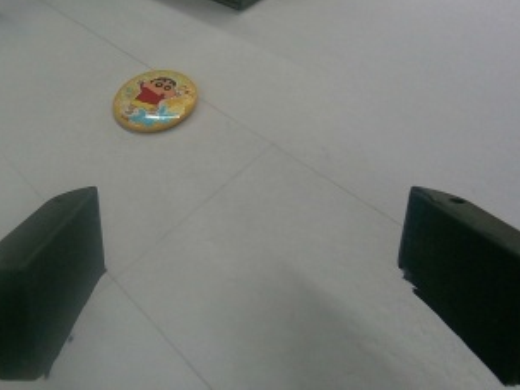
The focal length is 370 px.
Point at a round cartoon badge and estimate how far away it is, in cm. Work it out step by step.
Location: (154, 100)
Endpoints: (115, 100), (195, 100)
Apparent span = 195 - 115 = 80 px
True span ≈ 4.2 cm
Depth = focal length × true span / apparent span = 370 × 4.2 / 80 = 19.4 cm
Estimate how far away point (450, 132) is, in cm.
17.6
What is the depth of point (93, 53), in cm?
22.9
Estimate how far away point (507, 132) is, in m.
0.175
